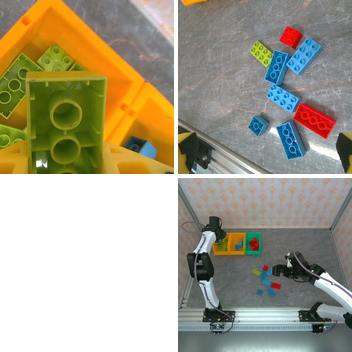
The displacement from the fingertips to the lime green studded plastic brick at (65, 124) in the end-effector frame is 0.001m to the right, 0.023m up and 0.007m back.
